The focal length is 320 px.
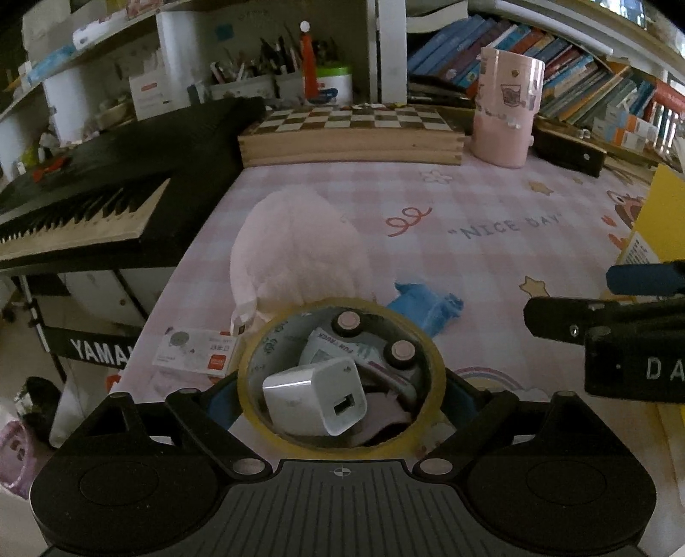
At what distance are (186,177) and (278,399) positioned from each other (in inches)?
12.93

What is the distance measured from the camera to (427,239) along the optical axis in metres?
0.260

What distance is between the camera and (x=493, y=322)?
19.7cm

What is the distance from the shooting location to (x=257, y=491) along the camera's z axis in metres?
0.052

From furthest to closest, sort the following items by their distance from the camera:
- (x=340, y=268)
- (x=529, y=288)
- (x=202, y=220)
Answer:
(x=202, y=220)
(x=529, y=288)
(x=340, y=268)

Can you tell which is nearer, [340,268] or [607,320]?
[607,320]

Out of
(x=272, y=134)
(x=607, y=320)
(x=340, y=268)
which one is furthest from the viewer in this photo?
(x=272, y=134)

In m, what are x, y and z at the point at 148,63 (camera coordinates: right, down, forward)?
(-0.450, -0.533, 0.484)

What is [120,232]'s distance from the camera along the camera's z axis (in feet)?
0.944

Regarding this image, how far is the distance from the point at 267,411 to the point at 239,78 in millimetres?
663

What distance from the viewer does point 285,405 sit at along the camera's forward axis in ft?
0.364

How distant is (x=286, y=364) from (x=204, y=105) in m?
0.544

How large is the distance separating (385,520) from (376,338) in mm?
102

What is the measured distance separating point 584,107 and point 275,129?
623 mm

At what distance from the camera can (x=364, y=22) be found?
1.678 feet

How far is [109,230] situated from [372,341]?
1.101ft

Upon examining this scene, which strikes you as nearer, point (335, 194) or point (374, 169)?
point (335, 194)

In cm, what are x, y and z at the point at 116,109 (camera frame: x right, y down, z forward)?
(-56.6, -46.3, 54.3)

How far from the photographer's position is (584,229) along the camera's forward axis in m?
0.271

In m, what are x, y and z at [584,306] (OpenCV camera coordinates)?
(0.091, 0.004, 0.097)

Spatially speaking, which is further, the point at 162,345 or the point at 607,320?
the point at 162,345

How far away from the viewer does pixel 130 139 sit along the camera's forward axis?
0.437 metres

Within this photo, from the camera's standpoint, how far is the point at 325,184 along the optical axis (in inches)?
13.19
